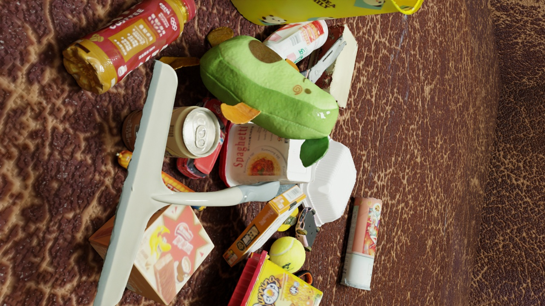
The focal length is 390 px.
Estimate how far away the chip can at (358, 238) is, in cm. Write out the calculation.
Edges: (368, 198), (355, 287)
True size across the view ≈ 22.1 cm
Apparent size = √((368 − 355)² + (287 − 198)²) = 90 px
Depth = focal length × true size ÷ apparent size = 390 × 22.1 ÷ 90 = 95.8 cm
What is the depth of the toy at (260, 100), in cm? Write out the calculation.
Edges: (200, 58), (329, 143)
True size across the view ≈ 20.5 cm
Apparent size = √((329 − 200)² + (143 − 58)²) = 154 px
Depth = focal length × true size ÷ apparent size = 390 × 20.5 ÷ 154 = 51.9 cm
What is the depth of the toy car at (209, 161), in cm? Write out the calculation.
Edges: (220, 101), (187, 177)
True size across the view ≈ 11.7 cm
Apparent size = √((220 − 187)² + (177 − 101)²) = 83 px
Depth = focal length × true size ÷ apparent size = 390 × 11.7 ÷ 83 = 55.0 cm
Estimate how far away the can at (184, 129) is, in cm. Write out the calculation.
Edges: (121, 132), (220, 132)
True size across the view ≈ 11.6 cm
Apparent size = 220 − 121 = 99 px
Depth = focal length × true size ÷ apparent size = 390 × 11.6 ÷ 99 = 45.7 cm
